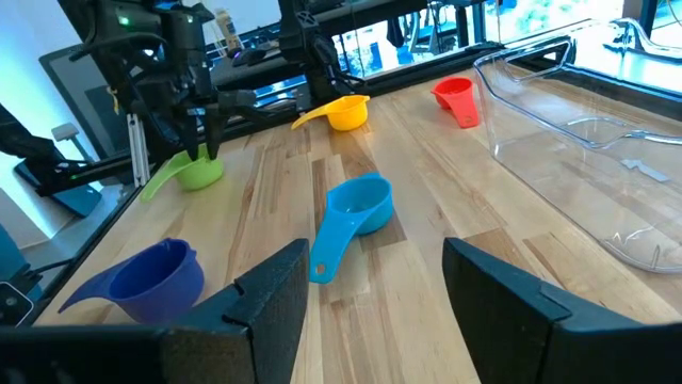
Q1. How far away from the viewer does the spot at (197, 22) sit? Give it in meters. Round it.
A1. approximately 0.48 m

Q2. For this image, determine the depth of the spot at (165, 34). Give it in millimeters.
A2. approximately 466 mm

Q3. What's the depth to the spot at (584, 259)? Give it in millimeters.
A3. approximately 255 mm

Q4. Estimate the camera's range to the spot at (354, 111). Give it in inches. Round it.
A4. approximately 23 in

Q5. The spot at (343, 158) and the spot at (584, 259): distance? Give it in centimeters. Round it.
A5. approximately 33 cm

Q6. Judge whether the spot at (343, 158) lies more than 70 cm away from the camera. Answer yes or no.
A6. no

